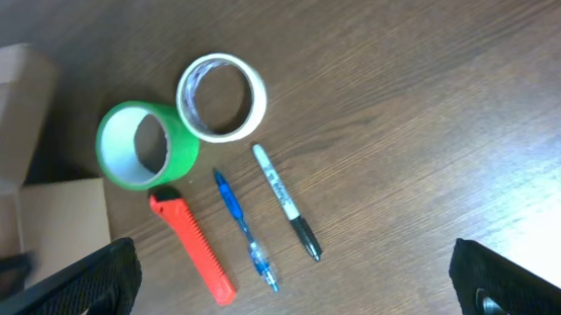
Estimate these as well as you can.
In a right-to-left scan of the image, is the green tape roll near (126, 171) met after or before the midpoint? After.
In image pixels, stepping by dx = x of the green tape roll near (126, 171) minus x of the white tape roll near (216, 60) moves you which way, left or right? Left.
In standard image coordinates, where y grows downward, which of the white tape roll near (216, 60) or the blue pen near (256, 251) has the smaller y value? The white tape roll.
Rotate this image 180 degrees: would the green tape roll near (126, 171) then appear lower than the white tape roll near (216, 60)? No.
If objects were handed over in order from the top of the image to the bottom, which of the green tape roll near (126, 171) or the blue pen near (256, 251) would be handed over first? The green tape roll.
